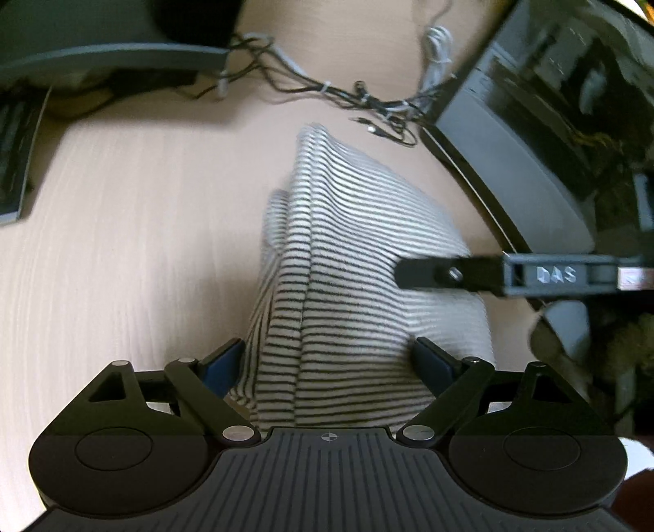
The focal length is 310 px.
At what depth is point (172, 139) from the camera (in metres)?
0.247

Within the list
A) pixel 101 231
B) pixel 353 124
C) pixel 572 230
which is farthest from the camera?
pixel 353 124

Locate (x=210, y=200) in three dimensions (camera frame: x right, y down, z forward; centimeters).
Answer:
(-9.2, -5.9, 22.8)

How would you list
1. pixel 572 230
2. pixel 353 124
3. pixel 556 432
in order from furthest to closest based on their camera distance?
pixel 353 124 → pixel 572 230 → pixel 556 432

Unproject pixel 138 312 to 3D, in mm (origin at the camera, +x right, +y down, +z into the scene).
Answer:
(-110, 22, 157)

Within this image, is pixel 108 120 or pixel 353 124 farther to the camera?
pixel 353 124

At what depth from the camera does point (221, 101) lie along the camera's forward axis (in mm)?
309

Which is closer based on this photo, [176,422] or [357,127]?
[176,422]

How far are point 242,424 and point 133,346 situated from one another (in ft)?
0.387

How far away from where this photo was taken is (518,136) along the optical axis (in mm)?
313

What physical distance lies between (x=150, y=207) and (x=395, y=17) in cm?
40.6

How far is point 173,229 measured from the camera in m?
0.198

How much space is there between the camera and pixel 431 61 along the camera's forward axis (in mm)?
382

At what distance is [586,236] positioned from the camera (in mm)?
251

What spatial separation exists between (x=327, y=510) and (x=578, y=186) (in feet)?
1.279

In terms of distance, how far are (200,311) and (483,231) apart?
36.5cm

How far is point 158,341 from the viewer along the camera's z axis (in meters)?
0.153

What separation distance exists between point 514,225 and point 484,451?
0.368m

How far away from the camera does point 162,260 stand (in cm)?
18.2

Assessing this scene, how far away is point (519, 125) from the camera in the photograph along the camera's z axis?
1.015ft

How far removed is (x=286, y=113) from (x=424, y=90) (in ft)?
0.827

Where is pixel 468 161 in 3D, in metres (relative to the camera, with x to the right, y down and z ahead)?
(0.202, -0.161, 0.383)

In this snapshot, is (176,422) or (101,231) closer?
(176,422)
